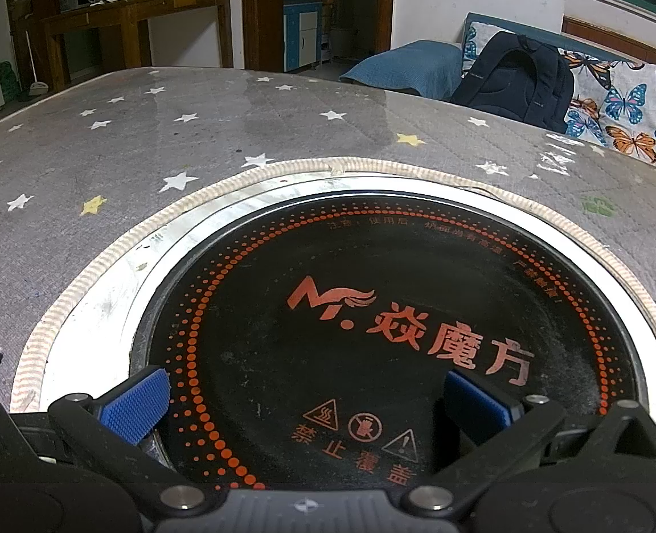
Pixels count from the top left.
Operator: For this image, is the spot at (314, 247) less than 30 cm away from the camera? Answer yes or no.
Robot: Yes
Operator: Report the depth difference of the spot at (576, 150) with respect to the spot at (122, 295).
Robot: Roughly 17.1 cm farther from the camera.
Operator: Next: the round induction cooktop at (420, 287) or the spot at (486, 24), which is closer to the camera?
Robot: Pretty sure it's the round induction cooktop at (420, 287).
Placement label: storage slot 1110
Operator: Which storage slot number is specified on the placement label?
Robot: The label specifies storage slot 1110.
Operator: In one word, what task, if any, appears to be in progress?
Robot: None
Operator: Which has the larger depth value, the spot at (510, 37) or the spot at (29, 74)?
Robot: the spot at (29, 74)
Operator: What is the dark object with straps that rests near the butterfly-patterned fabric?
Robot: It is a backpack.
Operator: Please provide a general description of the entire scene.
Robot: A round black panel with orange markings and Chinese characters is set into a table covered with a grey, star-patterned cloth. Two gripper fingers with blue pads extend over it from the bottom of the view. In the background there are a seat with a dark backpack and butterfly-patterned fabric, as well as wooden furniture.
